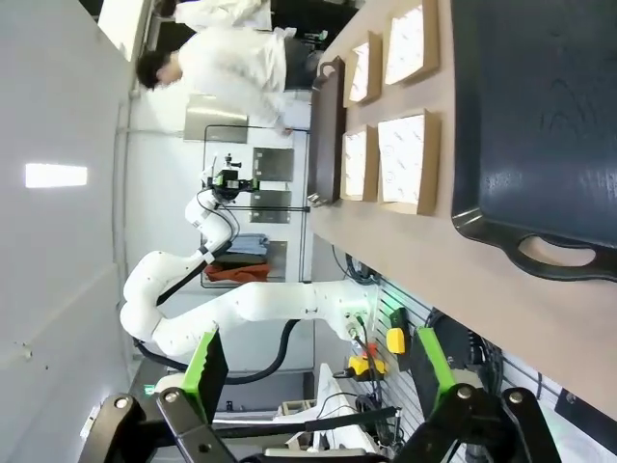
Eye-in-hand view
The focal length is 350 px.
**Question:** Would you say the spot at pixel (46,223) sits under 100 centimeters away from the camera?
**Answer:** No

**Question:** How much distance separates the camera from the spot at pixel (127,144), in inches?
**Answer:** 150.7 inches

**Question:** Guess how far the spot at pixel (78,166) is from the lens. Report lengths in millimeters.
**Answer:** 2629 millimeters

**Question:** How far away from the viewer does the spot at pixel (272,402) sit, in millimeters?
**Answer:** 4324 millimeters

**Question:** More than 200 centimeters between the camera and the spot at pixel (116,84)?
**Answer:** Yes

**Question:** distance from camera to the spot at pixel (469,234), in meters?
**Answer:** 0.335 meters

